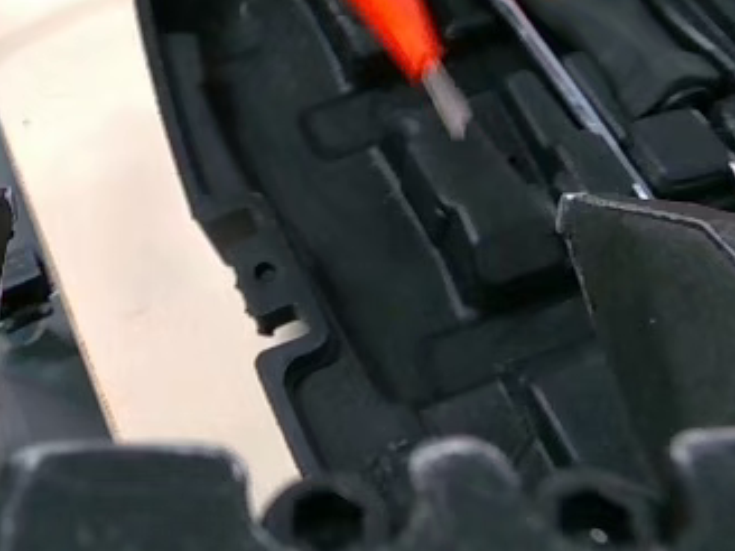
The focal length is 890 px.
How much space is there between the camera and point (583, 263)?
0.341 feet

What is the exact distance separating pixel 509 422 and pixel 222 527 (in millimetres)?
150

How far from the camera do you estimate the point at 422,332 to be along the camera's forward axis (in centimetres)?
20.6

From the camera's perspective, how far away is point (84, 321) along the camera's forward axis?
0.216 m

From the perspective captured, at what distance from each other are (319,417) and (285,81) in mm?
103

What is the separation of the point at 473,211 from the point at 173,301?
0.075 m

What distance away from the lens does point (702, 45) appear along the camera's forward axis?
234 mm

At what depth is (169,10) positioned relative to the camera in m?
0.244

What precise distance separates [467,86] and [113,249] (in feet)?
0.343

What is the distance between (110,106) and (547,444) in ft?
0.493

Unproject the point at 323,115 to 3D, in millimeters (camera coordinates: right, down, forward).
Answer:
(-12, -43, 239)

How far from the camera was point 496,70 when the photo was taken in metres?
0.246

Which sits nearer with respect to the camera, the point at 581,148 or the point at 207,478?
the point at 207,478

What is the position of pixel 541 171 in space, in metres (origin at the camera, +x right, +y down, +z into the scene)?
(0.041, -0.026, 0.222)

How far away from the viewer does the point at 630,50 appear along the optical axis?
0.760ft

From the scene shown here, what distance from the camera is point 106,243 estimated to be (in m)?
0.226

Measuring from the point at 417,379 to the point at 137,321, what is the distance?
0.069 m

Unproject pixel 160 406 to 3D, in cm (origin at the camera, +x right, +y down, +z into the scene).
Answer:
(-4.8, 3.0, 20.4)

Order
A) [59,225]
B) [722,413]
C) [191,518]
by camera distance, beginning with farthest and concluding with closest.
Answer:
1. [59,225]
2. [722,413]
3. [191,518]

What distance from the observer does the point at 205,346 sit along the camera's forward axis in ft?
0.690

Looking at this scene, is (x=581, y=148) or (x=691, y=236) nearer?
(x=691, y=236)

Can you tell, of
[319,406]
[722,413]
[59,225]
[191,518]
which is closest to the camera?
[191,518]

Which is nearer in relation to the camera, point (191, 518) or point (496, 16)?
point (191, 518)
